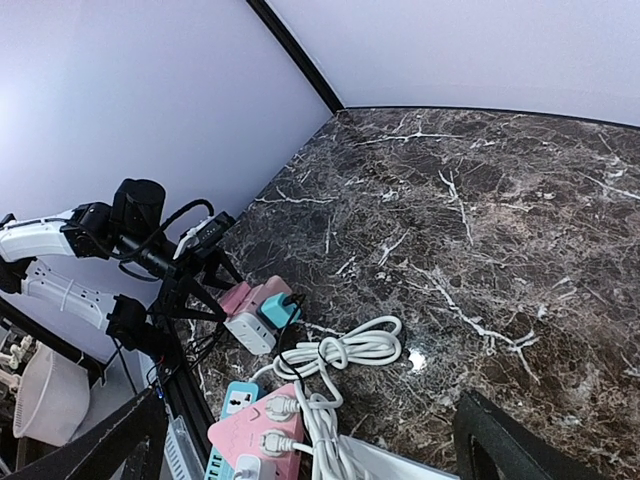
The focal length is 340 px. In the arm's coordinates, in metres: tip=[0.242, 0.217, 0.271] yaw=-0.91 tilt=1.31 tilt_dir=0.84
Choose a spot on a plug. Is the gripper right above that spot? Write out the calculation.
Plug: pixel (283, 407)
Spot straight below the gripper: (469, 470)
Error right in the image ≈ -0.167 m
Error up in the image ≈ 0.090 m
Image right, in the arm's axes = (cos(yaw), sin(yaw)) = (cos(-0.91), sin(-0.91)) = (0.614, -0.790)
Image up, in the arm's axes = (-sin(yaw), cos(yaw)) = (0.790, 0.614)
Move = error right · image right + error up · image up = -0.167 · (0.614, -0.790) + 0.090 · (0.790, 0.614) = (-0.031, 0.187) m
Target = tip + move = (0.242, 0.217) + (-0.031, 0.187) = (0.211, 0.404) m
Distance to move = √((-0.031)² + 0.187²) = 0.190 m
Lined up (within 0.02 m)? 0.190 ≥ 0.02, so no
